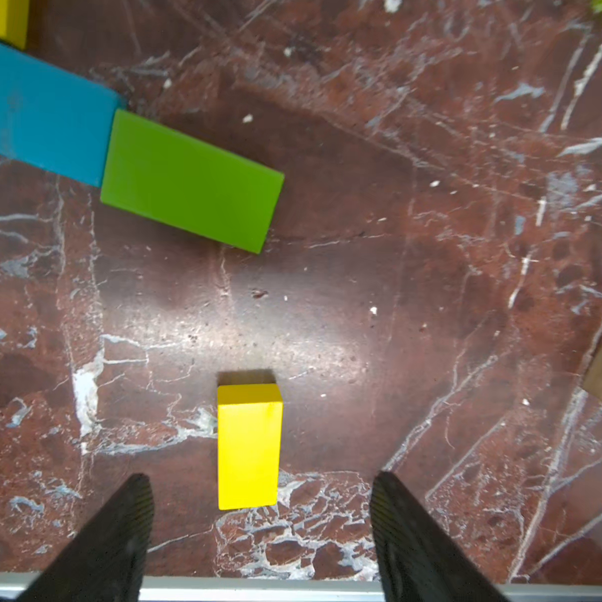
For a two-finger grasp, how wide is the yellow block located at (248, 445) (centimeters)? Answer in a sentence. Measured across, the yellow block located at (248, 445) comes to 2.9 centimeters.
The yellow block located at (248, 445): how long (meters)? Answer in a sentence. The longest measurement of the yellow block located at (248, 445) is around 0.062 meters.
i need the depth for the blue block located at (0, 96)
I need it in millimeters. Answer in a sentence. The distance from the camera to the blue block located at (0, 96) is 106 millimeters.
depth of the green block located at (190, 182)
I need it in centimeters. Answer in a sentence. From the lens, the green block located at (190, 182) is about 12.1 centimeters away.
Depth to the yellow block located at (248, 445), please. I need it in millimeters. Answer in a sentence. The estimated depth of the yellow block located at (248, 445) from the camera is 161 millimeters.
